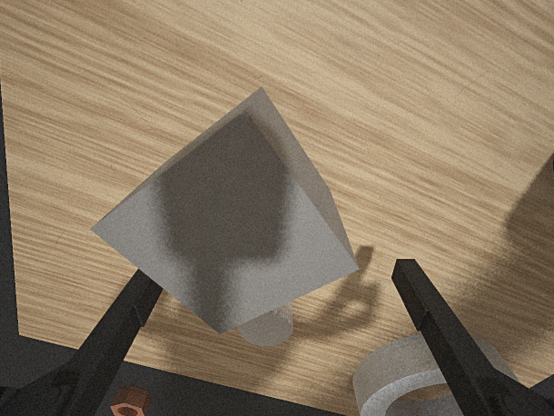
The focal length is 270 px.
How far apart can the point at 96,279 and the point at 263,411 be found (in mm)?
193

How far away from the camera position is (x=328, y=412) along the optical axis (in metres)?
0.24

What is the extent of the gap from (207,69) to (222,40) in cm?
1.2

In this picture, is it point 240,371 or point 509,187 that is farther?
point 240,371

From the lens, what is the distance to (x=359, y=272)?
0.519ft

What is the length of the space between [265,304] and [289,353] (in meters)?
0.13

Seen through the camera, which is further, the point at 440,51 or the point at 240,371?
the point at 240,371

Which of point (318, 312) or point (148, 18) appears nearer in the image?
point (148, 18)

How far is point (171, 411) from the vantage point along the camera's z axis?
0.811 ft

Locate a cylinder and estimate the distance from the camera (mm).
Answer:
(269, 327), 151 mm

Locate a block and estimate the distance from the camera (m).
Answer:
(234, 221), 0.074 m

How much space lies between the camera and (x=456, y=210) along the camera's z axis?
0.14 m

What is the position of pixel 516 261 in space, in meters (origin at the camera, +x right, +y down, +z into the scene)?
(0.137, 0.031, 0.152)

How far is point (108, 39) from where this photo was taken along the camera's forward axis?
102 millimetres

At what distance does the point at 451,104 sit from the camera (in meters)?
0.11

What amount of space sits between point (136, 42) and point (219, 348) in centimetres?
19.3

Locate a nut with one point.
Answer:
[131,400]

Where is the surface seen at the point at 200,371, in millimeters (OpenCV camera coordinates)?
(-61, 132, 212)

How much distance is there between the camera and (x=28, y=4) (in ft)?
0.32

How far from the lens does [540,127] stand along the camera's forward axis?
4.56 inches
